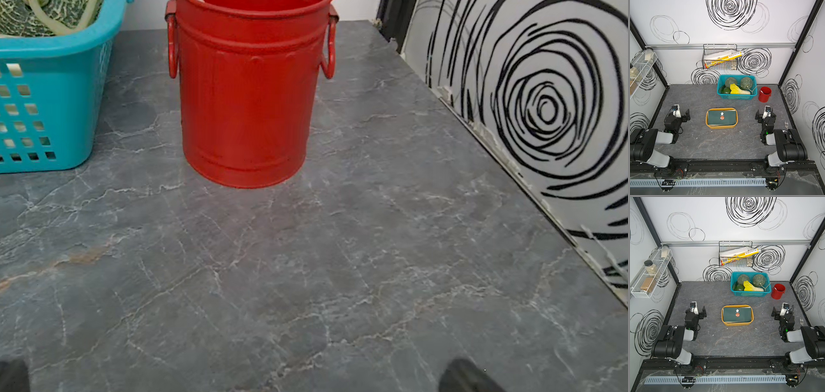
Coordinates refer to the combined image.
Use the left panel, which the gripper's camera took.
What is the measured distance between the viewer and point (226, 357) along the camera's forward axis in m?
0.21

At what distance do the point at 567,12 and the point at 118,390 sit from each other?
378 millimetres

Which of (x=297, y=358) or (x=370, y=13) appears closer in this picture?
(x=297, y=358)

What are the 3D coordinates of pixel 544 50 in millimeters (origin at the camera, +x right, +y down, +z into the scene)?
(177, -109, 367)

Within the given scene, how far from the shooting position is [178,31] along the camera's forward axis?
232mm

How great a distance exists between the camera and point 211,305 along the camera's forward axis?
0.740 feet

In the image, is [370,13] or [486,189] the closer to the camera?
[486,189]

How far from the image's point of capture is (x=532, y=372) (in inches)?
9.37

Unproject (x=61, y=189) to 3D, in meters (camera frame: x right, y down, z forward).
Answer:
(-0.165, -0.004, 0.256)

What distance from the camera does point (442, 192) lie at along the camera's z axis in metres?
0.31

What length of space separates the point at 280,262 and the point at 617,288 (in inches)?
9.62

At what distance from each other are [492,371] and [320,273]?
0.09 meters

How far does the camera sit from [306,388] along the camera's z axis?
209 mm

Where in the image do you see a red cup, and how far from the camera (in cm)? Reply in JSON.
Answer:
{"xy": [250, 75], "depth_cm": 22.8}

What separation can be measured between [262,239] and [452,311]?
0.11 m

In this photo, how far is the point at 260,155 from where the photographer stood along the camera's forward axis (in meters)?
0.27

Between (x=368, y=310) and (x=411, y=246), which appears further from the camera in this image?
(x=411, y=246)

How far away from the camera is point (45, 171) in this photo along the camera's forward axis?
0.26 metres
